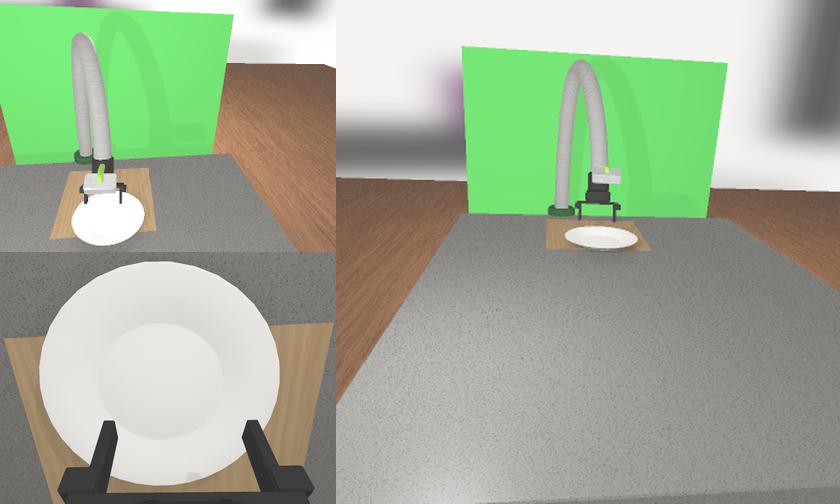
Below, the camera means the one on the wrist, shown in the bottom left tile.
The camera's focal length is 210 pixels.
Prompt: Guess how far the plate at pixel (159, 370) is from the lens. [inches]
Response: I'd estimate 7 inches.

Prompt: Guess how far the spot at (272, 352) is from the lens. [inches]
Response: I'd estimate 7 inches.

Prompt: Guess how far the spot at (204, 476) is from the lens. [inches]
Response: I'd estimate 8 inches.

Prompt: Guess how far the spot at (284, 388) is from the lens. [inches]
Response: I'd estimate 8 inches.

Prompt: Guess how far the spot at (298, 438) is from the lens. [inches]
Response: I'd estimate 9 inches.

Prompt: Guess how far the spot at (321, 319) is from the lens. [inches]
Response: I'd estimate 7 inches.

